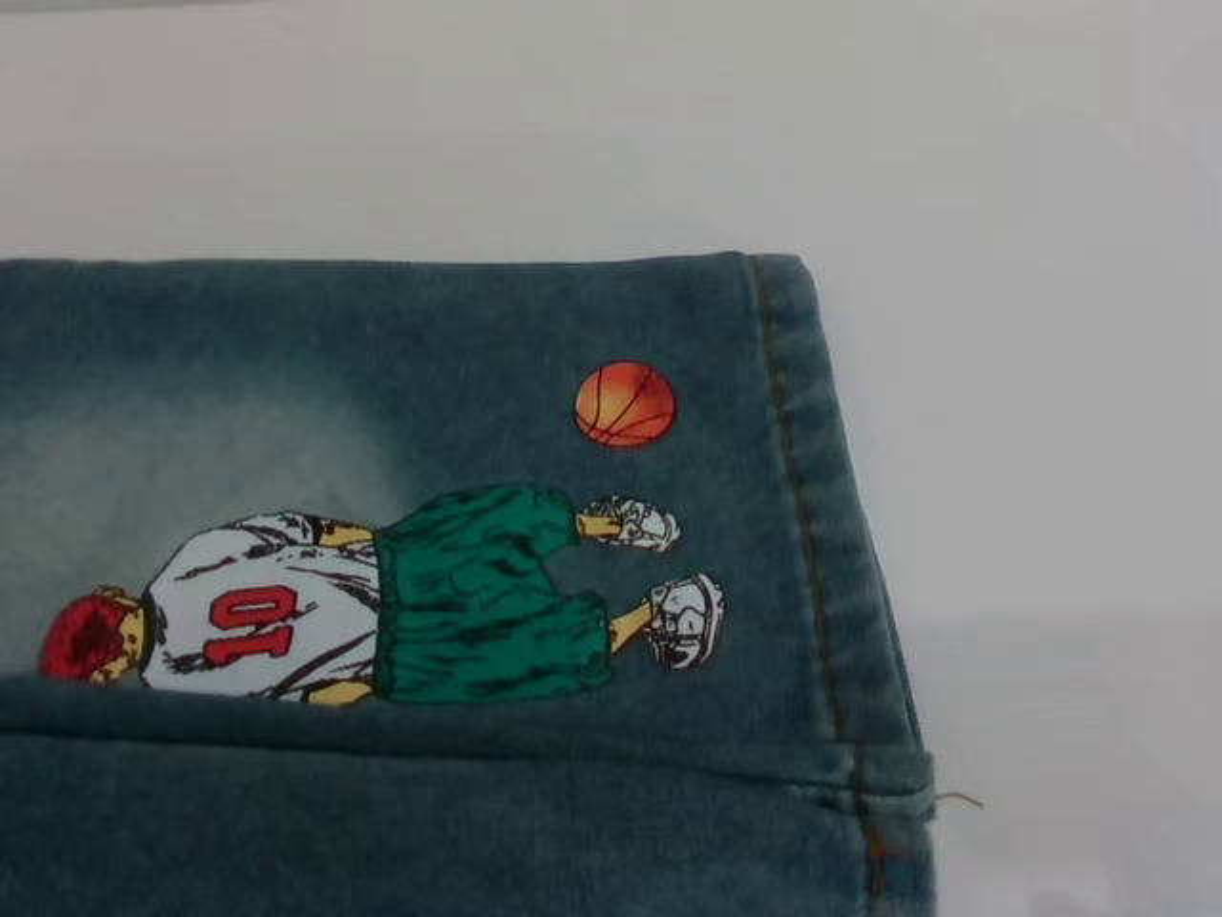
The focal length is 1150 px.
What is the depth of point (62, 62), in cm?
40.5
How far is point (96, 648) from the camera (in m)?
0.28
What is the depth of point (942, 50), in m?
0.39
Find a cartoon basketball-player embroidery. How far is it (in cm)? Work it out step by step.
Position in the image: (440, 606)
Edges: (67, 605), (718, 587)
Span in the image = √((718 − 67)² + (605 − 587)²) = 651 px
True span ≈ 16.1 cm
Depth = focal length × true span ÷ span in the image = 1150 × 16.1 ÷ 651 = 28.4 cm
